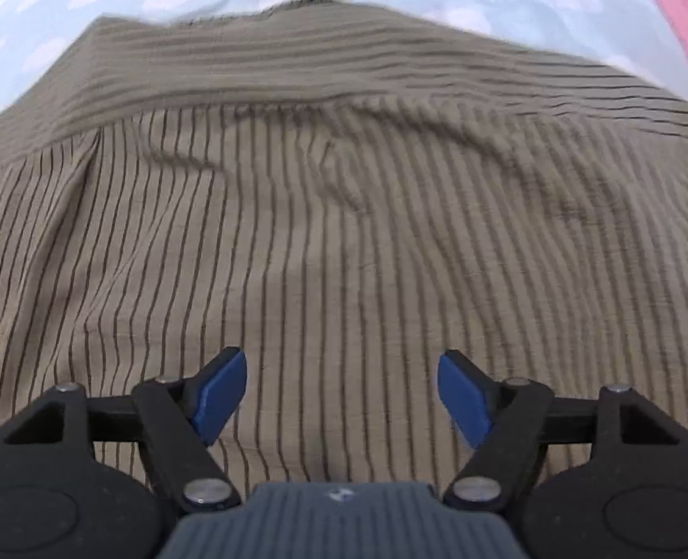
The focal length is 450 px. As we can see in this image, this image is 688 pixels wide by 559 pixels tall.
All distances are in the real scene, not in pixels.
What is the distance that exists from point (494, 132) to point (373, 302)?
138mm

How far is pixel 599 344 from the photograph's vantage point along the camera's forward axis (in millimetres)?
224

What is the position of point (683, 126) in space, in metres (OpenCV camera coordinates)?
(0.282, -0.120, 0.287)

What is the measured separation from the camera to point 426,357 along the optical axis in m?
0.234

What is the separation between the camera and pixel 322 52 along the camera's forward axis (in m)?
0.323

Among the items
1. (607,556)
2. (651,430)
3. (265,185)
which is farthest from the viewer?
(265,185)

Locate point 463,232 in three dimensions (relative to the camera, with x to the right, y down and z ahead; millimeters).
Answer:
(68, -27, 256)

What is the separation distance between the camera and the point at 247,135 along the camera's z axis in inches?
11.95

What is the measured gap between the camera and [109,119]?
0.314 m

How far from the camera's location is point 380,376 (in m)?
0.232

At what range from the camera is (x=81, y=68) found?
328 mm

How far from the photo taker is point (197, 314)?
0.829ft

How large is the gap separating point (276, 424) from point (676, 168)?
321 mm

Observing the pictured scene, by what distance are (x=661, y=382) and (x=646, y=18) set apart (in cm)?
42.6

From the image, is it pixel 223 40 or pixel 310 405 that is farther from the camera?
pixel 223 40

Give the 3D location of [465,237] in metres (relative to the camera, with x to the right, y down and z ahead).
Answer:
(0.069, -0.023, 0.255)

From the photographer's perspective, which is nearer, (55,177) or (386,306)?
(386,306)

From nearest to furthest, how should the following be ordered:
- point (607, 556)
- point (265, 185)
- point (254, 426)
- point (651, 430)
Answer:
point (607, 556), point (651, 430), point (254, 426), point (265, 185)

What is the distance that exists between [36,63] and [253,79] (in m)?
0.345

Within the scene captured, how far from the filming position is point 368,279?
25.4 cm

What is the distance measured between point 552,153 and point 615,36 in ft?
0.790

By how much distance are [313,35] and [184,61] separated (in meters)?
0.107

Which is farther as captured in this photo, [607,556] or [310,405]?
[310,405]
